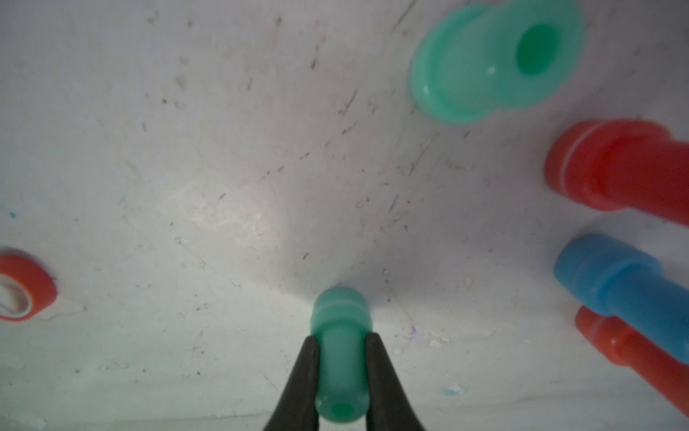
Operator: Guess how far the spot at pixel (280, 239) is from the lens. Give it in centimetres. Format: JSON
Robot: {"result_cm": 9.7}
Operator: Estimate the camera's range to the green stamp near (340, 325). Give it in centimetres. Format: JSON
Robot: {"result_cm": 9.1}
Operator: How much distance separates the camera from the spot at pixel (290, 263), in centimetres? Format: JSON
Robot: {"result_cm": 10.1}
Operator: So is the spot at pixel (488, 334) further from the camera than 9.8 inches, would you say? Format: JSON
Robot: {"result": false}
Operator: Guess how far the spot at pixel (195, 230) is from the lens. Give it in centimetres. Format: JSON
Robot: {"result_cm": 9.6}
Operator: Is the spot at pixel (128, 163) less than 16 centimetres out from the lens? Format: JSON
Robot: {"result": true}
